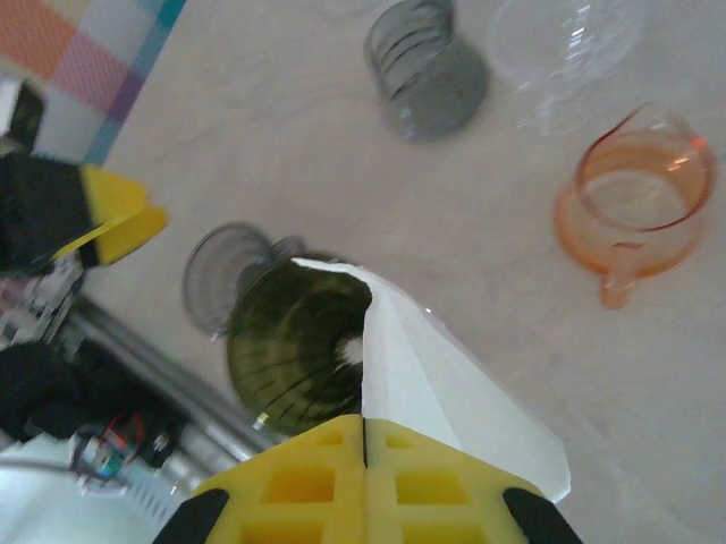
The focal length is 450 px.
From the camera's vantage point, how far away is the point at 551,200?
383 mm

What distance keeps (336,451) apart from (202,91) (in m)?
0.621

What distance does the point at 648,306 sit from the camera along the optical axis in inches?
13.26

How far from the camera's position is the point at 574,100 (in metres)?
0.392

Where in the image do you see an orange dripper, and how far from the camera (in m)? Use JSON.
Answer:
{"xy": [638, 195], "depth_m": 0.356}

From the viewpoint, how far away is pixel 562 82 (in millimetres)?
400

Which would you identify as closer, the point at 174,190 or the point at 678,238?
the point at 678,238

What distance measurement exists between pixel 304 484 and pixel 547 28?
476 millimetres

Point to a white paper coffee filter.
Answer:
[454,380]

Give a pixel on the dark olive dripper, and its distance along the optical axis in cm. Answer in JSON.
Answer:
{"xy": [293, 354], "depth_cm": 30.3}

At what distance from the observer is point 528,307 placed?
371 mm

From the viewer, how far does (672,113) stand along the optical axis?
0.360 metres

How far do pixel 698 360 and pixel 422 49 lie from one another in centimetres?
31.3

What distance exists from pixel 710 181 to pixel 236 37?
0.556 m

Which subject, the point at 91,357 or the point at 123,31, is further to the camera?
the point at 123,31

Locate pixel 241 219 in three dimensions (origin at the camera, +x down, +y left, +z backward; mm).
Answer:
(-63, 135, -516)

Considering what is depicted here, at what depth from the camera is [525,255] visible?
0.381 meters

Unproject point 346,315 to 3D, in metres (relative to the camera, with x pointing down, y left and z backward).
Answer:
(0.030, 0.008, -0.321)

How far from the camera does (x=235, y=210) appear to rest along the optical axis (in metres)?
0.523

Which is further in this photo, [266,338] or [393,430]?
[266,338]
